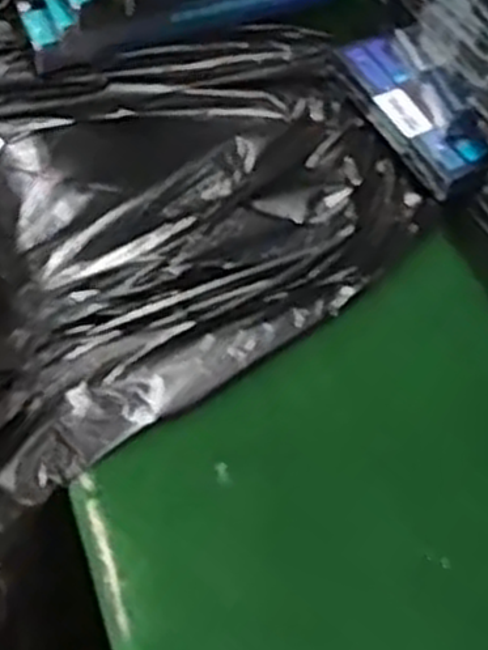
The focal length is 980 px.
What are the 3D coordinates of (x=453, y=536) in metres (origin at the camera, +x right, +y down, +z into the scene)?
(0.085, 0.085, 0.432)

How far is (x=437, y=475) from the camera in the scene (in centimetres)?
44.2

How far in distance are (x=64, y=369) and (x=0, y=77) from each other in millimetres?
165

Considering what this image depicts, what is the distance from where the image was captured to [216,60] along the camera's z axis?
49.9 centimetres

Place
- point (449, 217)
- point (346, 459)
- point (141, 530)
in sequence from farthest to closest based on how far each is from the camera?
1. point (449, 217)
2. point (346, 459)
3. point (141, 530)

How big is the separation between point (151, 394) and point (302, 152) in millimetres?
160

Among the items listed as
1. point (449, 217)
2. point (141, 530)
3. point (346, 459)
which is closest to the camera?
point (141, 530)

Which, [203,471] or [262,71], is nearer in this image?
[203,471]

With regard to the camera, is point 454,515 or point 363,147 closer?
point 454,515

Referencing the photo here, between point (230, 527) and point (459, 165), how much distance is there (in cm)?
20.0

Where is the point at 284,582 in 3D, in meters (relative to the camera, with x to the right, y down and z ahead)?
(0.014, 0.097, 0.399)

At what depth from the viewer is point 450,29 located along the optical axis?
1.461ft

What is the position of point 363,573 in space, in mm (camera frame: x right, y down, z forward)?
(45, 96, 411)

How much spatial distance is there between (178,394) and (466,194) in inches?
6.87

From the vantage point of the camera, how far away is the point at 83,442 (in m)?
0.409

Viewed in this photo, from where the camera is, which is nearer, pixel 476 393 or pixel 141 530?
pixel 141 530

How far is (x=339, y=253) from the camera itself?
0.459 meters

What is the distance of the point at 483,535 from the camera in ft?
1.430

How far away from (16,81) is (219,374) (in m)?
0.187

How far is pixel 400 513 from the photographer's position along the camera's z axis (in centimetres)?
43.0

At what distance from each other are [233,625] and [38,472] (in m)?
0.098

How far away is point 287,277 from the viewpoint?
0.448 meters

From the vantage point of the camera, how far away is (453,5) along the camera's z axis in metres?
0.435
